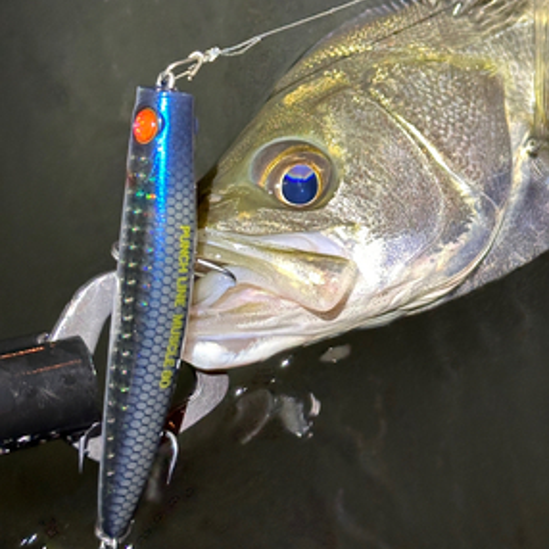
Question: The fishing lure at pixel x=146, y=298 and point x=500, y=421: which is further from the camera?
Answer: point x=500, y=421

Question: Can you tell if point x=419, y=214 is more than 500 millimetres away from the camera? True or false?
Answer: False.

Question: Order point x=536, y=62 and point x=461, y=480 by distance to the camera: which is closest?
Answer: point x=536, y=62

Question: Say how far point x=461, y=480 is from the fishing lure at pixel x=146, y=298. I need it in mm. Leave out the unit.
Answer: 133

